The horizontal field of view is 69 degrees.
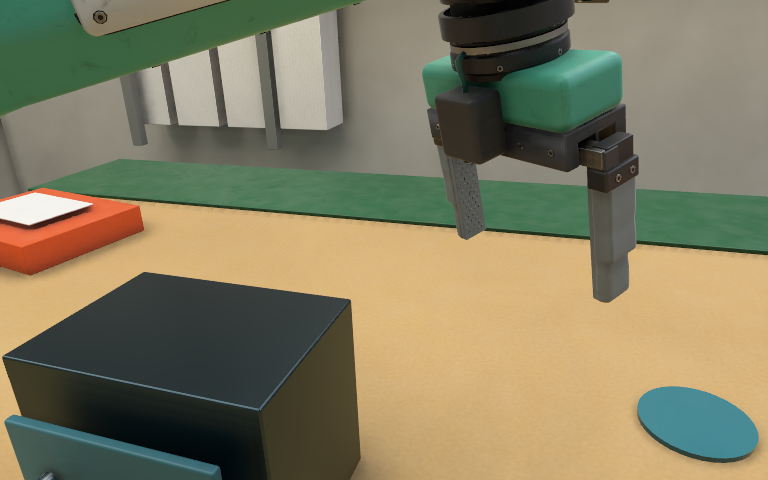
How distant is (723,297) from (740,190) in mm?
866

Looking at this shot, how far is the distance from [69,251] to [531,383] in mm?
774

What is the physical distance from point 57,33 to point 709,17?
1527 mm

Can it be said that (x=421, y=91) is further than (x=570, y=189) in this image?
Yes

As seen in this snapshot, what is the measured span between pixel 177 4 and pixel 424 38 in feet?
4.83

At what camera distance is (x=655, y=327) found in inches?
27.05

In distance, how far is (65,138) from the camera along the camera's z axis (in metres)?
2.12

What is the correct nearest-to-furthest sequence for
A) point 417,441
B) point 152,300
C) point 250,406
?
point 250,406 < point 152,300 < point 417,441

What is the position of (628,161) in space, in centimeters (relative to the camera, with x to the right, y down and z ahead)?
(12.1, -3.9, 27.9)

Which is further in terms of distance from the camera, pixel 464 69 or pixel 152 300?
pixel 152 300

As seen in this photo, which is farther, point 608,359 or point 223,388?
point 608,359

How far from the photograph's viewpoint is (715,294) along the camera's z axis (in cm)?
75.9

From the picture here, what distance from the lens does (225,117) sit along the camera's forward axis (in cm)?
174.8

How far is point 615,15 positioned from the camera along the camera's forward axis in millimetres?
1399

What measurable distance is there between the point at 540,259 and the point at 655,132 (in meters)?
0.81

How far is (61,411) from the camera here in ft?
1.25

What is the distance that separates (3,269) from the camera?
91.6 centimetres

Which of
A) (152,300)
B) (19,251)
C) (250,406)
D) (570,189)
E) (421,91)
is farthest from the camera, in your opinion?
(421,91)

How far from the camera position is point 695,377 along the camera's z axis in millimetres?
593

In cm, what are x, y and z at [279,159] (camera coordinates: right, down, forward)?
(-34.5, -26.6, 185.8)

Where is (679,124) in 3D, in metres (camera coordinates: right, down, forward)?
(0.756, -0.296, 1.442)

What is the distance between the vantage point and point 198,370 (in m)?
0.36

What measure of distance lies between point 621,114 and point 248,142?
170.4 centimetres
